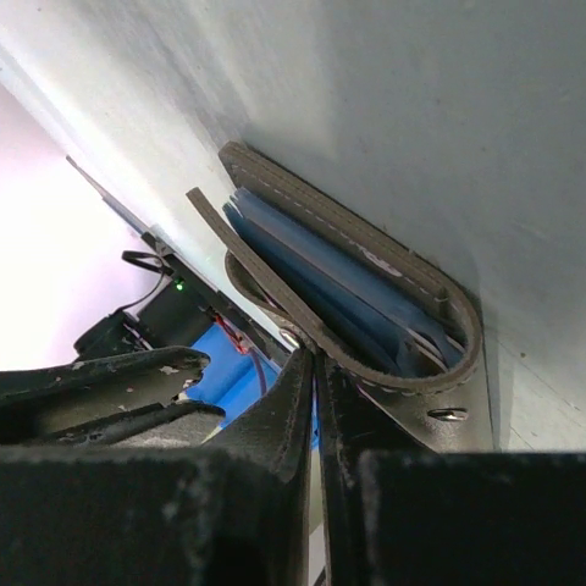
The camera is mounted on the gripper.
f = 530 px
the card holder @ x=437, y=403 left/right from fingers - Right 2.1 cm.
